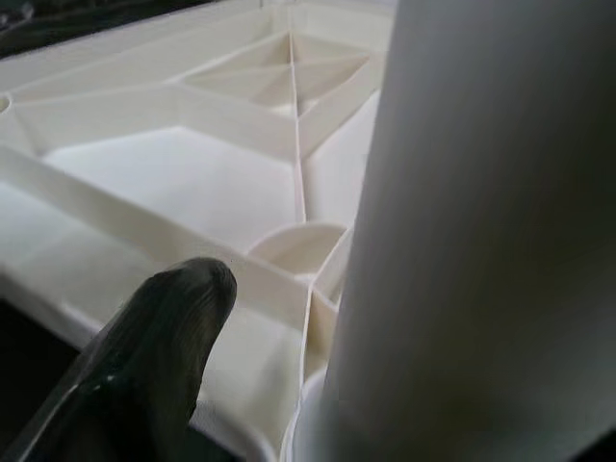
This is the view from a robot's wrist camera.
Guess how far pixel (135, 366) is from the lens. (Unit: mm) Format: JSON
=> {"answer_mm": 59}
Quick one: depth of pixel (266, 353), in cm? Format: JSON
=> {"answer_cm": 13.3}
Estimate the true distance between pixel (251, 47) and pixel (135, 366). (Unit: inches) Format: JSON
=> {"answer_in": 12.5}
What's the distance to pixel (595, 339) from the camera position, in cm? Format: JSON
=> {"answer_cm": 6.0}
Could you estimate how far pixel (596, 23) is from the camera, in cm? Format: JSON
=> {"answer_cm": 3.6}
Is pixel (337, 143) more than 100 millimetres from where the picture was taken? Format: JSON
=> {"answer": true}
